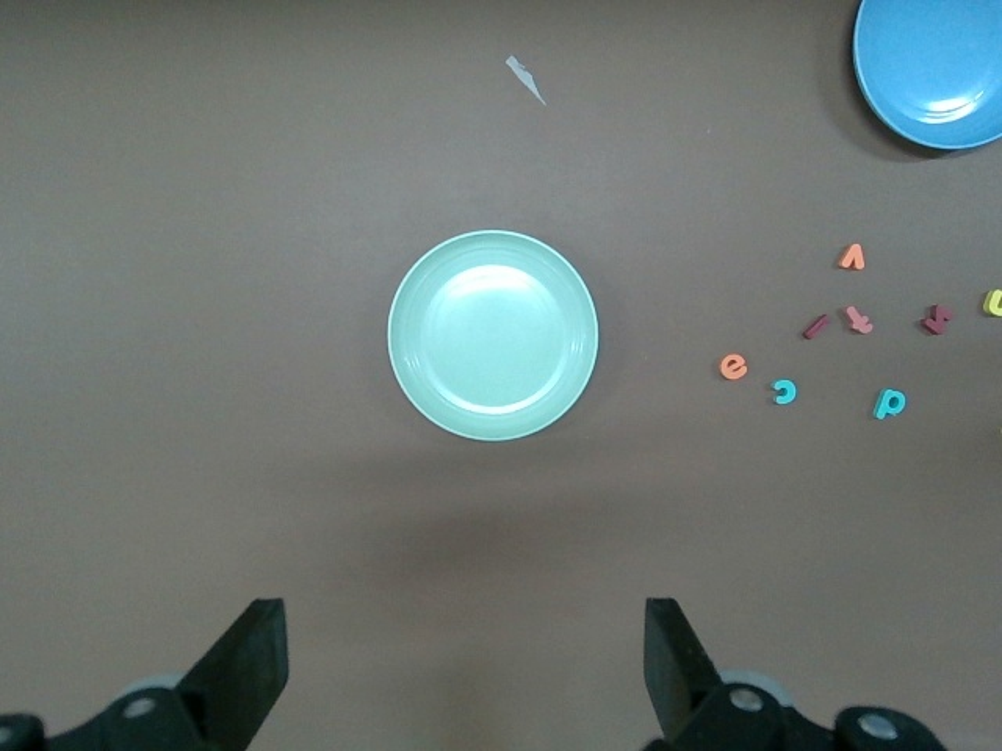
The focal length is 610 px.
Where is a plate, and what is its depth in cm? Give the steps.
Pixel: (492, 313)
Opposite edges: (493, 230), (493, 440)
Apparent span = 440 - 230 = 210 px
True span ≈ 19.8 cm
Distance from the camera = focal length × true span / apparent span = 610 × 19.8 / 210 = 57.5 cm
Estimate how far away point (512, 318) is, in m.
0.59
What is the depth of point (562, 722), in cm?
64.8
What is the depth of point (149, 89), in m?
0.56
